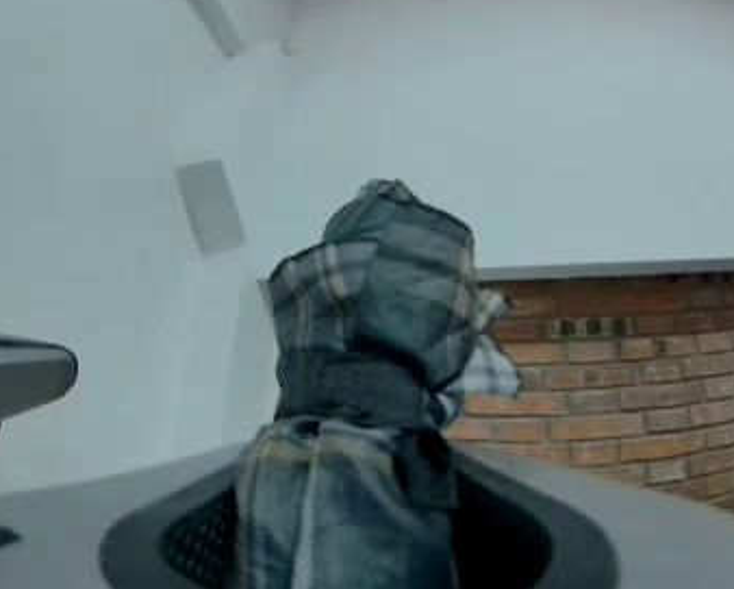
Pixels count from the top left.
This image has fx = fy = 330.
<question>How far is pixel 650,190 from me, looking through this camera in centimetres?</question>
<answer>62</answer>
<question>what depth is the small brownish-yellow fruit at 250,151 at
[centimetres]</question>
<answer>Small brownish-yellow fruit not found</answer>
